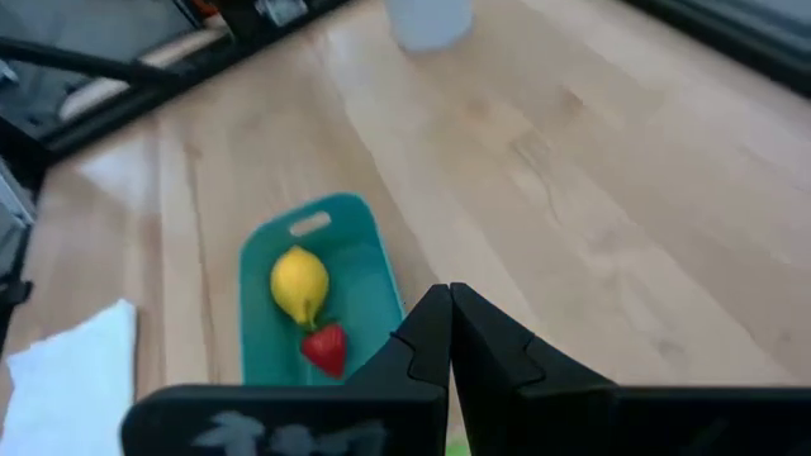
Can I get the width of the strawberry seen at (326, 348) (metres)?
0.029 m
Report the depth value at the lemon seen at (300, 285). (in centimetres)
29.3 cm
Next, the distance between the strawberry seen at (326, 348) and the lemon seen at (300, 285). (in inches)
2.0 in
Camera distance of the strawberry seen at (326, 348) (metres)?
0.270 m
